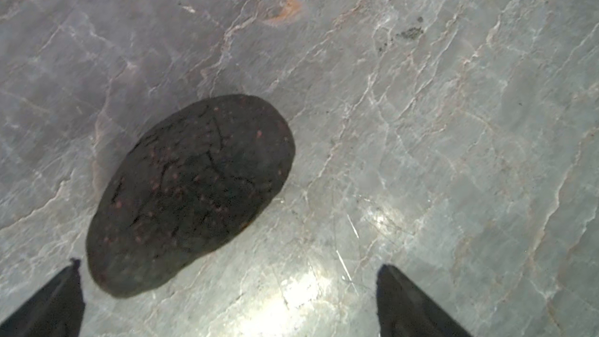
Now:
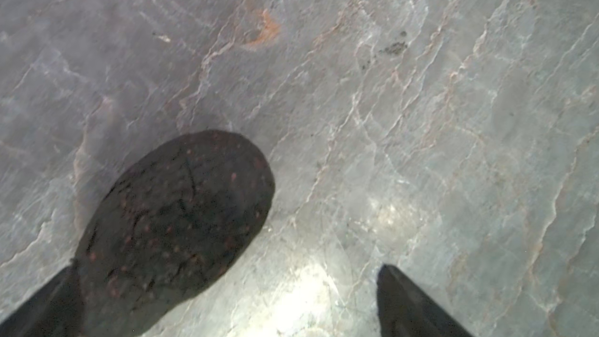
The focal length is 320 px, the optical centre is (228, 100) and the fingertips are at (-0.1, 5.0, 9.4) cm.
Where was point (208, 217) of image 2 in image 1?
[235, 169]
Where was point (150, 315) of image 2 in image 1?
[171, 264]
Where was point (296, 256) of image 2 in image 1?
[306, 228]
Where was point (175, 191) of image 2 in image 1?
[203, 143]
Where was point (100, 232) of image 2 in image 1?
[127, 182]
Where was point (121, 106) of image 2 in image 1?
[144, 72]
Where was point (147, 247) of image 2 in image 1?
[174, 194]
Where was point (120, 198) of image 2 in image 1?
[147, 150]
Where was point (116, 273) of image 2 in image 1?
[142, 219]
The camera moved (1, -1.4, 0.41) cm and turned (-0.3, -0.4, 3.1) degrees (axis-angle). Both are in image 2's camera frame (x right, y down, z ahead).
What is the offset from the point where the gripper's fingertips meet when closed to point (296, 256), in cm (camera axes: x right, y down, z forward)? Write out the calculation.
Match in image 1: (306, 228)
Lens distortion: small
Without the rotation = (306, 228) rotated by (0.3, 0.4, -3.1) degrees = (315, 222)
Shift in y = 222 - 256 = -34 px
Pixels from centre = 222 - 100 = 122 px
Depth = (focal length · move down - pixels from centre · move ahead) / shift = (320 · (-1.4) - 122 · 0.41) / (-34) = (-448 - 50.02) / (-34) = -498.02 / (-34) = 14.6 cm
Right of the camera ≈ 3.1 cm
Down from the camera ≈ 6.7 cm
Offset = (right, down, depth) - fingertips = (3.1, 6.7, 14.6) - (-0.1, 5.0, 9.4) = (3.2, 1.7, 5.2) cm
If I closed now, would that point be between the fingertips? no
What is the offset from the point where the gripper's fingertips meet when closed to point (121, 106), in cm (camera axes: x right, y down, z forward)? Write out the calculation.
Match in image 1: (144, 72)
Lens distortion: small
Without the rotation = (144, 72) rotated by (0.3, 0.4, -3.1) degrees = (145, 75)
Shift in y = 75 - 106 = -31 px
Pixels from centre = 75 - 100 = -25 px
Depth = (focal length · move down - pixels from centre · move ahead) / shift = (320 · (-1.4) - (-25) · 0.41) / (-31) = (-448 - (-10.25)) / (-31) = -437.75 / (-31) = 14.1 cm
Right of the camera = (x - centre x) · depth / focal length = (121 - 228) · 14.1 / 320 = -4.7 cm
Down from the camera = (y - centre y) · depth / focal length = (106 - 100) · 14.1 / 320 = 0.3 cm
Offset = (right, down, depth) - fingertips = (-4.7, 0.3, 14.1) - (-0.1, 5.0, 9.4) = (-4.6, -4.7, 4.7) cm
If I closed now, would that point be between the fingertips? no
